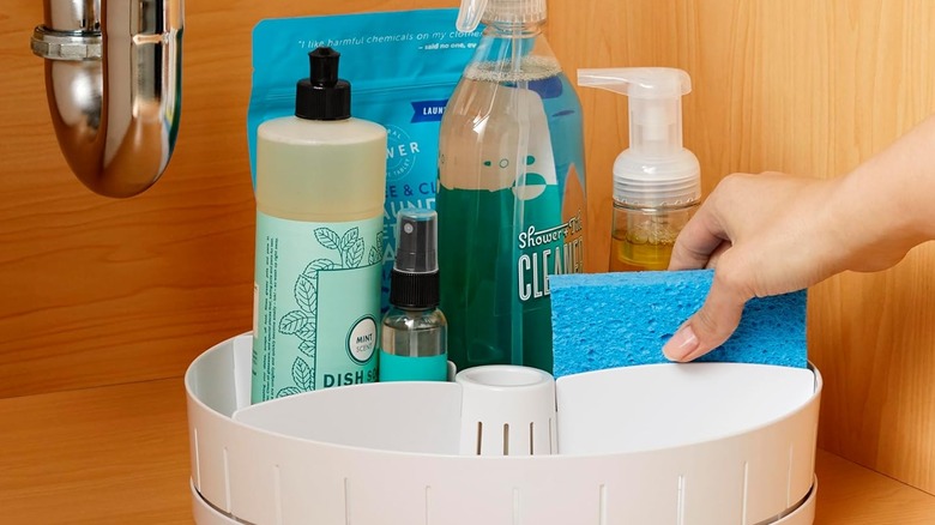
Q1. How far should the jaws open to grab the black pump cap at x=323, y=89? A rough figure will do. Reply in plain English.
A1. I'd estimate 1 in.

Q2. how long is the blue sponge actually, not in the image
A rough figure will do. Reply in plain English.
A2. Somewhere around 5 in.

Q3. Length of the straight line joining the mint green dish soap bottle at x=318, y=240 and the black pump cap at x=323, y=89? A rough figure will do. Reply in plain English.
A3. approx 3 in

